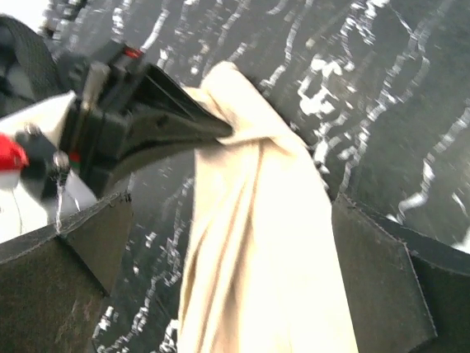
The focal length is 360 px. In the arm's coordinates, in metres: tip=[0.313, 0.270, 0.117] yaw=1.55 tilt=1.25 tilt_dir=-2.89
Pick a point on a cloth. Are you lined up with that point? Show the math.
Cloth: pixel (263, 299)
Going straight down, the gripper lands at: (335, 220)
Offset right in the image ≈ -0.052 m
Offset up in the image ≈ -0.049 m
Image right, in the arm's axes = (cos(yaw), sin(yaw)) = (cos(1.55), sin(1.55)) = (0.021, 1.000)
Image up, in the arm's axes = (-sin(yaw), cos(yaw)) = (-1.000, 0.021)
Move = offset right × image right + offset up × image up = -0.052 × (0.021, 1.000) + (-0.049) × (-1.000, 0.021) = (0.048, -0.053) m
New position = tip + move = (0.313, 0.270) + (0.048, -0.053) = (0.361, 0.217) m
Length of the move = √(0.048² + (-0.053)²) = 0.072 m
Lined up (within 0.02 m)? 0.072 ≥ 0.02, so no
